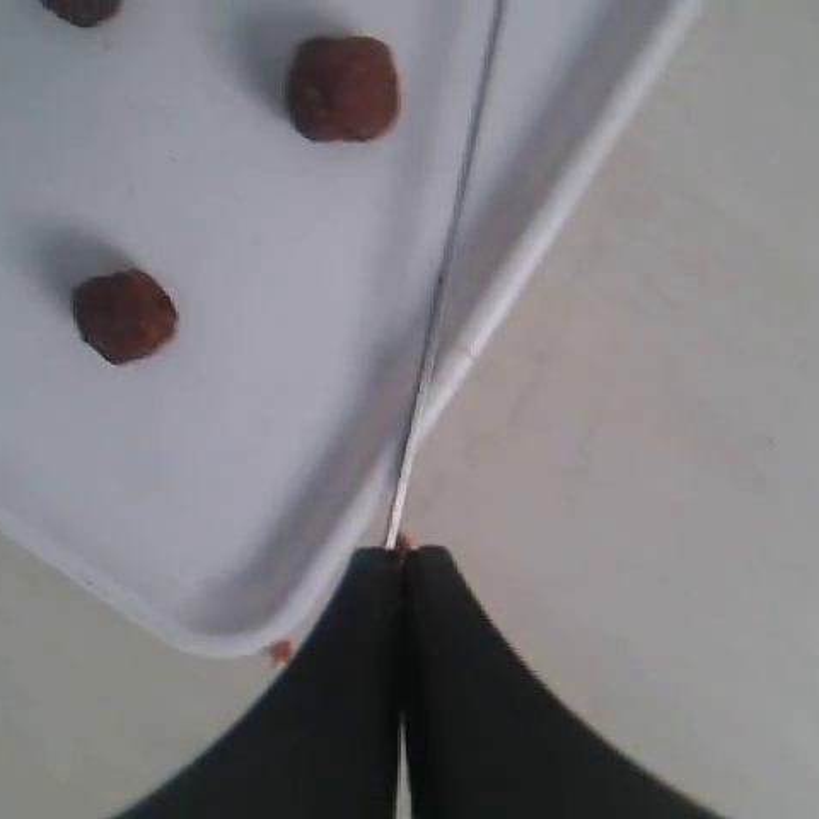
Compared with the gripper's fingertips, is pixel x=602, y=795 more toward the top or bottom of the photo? Bottom.
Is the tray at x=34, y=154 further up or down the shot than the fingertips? Up.
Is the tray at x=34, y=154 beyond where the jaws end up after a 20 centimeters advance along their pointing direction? No.
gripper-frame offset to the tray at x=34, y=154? 9.8 centimeters to the left, 4.9 centimeters up, 13.7 centimeters forward.
